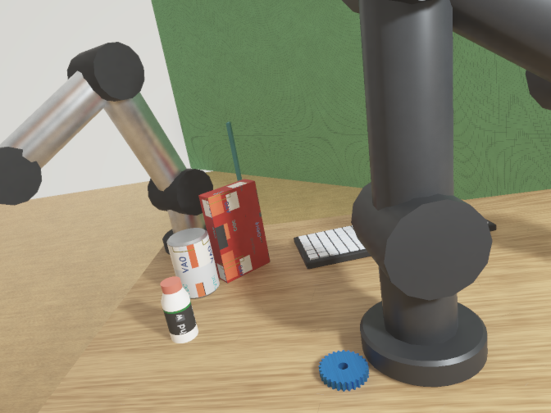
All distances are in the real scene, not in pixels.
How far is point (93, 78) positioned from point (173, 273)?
40.3 cm

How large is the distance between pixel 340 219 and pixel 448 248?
0.553 m

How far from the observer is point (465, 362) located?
0.470 meters

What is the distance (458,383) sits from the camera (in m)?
0.475

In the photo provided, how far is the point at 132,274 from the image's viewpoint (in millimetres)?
2766

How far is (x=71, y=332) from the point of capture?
7.184ft

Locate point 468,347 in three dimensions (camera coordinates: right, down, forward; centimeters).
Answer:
(21.2, 15.5, 48.1)

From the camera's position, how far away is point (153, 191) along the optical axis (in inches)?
36.50

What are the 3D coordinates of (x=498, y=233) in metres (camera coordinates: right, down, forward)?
(0.404, 0.050, 0.798)

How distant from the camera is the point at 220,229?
752 mm

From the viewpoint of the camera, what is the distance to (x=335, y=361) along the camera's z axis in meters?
0.524

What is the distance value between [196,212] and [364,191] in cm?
48.3

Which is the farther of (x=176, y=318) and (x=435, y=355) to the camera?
(x=176, y=318)

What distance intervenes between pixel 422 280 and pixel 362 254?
343 millimetres

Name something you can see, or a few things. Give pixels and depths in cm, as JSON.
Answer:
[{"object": "bottle", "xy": [178, 310], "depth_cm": 60.8}, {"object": "box", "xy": [235, 229], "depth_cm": 77.1}, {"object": "can", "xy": [193, 261], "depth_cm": 71.7}, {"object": "gear", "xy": [343, 370], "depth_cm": 50.7}]

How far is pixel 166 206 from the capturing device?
0.916 metres
